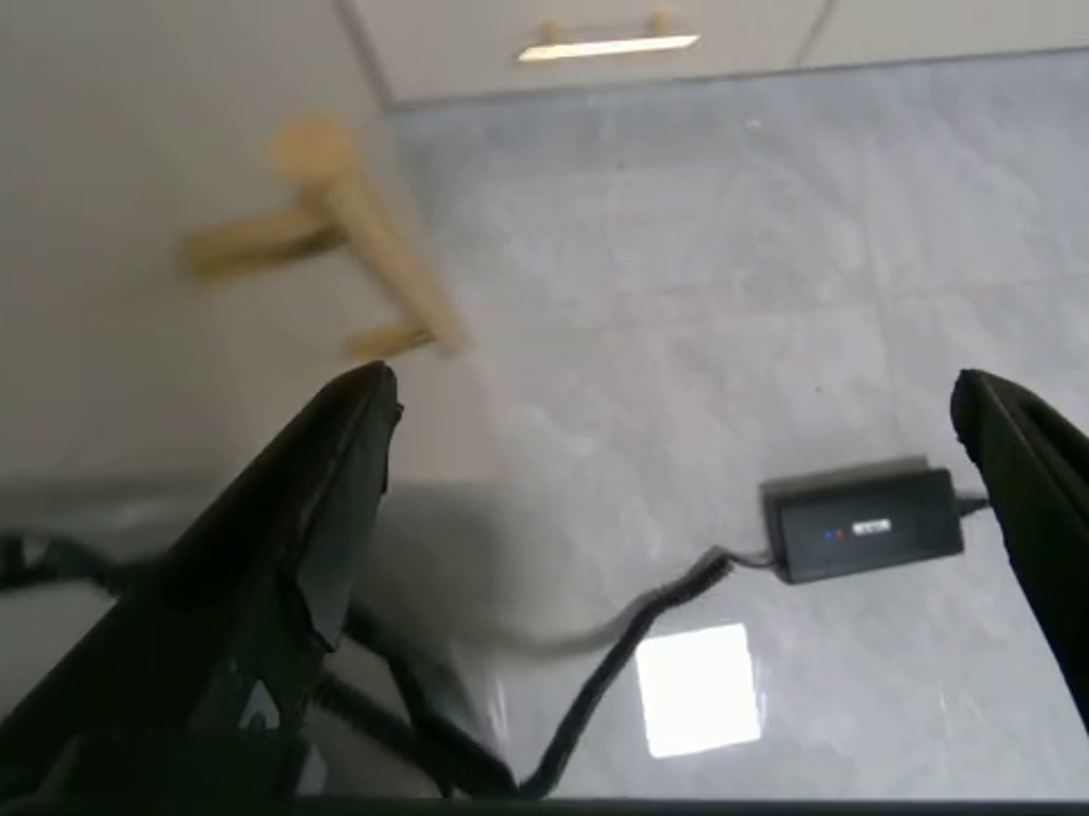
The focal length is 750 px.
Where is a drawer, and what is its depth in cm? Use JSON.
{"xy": [450, 44], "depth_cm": 63.4}
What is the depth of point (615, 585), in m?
0.829
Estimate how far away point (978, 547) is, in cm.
87.2
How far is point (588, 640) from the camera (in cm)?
82.6
